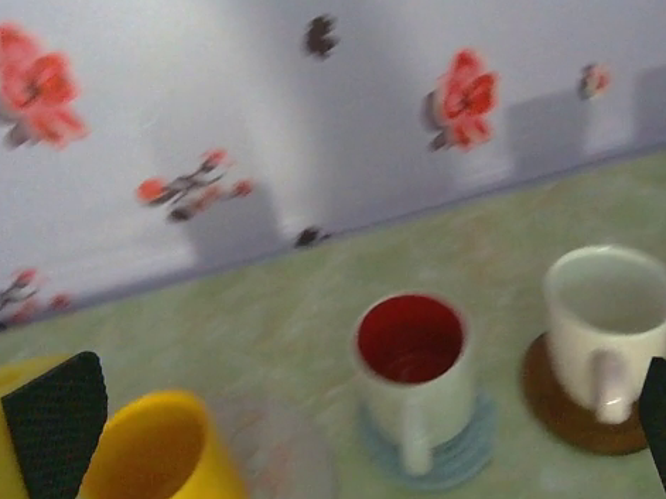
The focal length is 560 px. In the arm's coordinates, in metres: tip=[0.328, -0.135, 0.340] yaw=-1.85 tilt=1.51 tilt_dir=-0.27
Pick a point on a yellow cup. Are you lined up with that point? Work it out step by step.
Yellow cup: at (153, 474)
Going straight down, the gripper lands: below the image
Gap right in the image ≈ -0.192 m
Gap up in the image ≈ 0.141 m
Image right, in the arm's axes = (cos(yaw), sin(yaw)) = (cos(-1.85), sin(-1.85)) = (-0.276, -0.961)
Image up, in the arm's axes = (-sin(yaw), cos(yaw)) = (0.961, -0.276)
Move = gap right × image right + gap up × image up = -0.192 × (-0.276, -0.961) + 0.141 × (0.961, -0.276) = (0.188, 0.146) m
Goal = tip + move = (0.328, -0.135) + (0.188, 0.146) = (0.516, 0.011) m
Length of the move = √(0.188² + 0.146²) = 0.238 m
Lined up (within 0.02 m)? 0.238 ≥ 0.02, so no
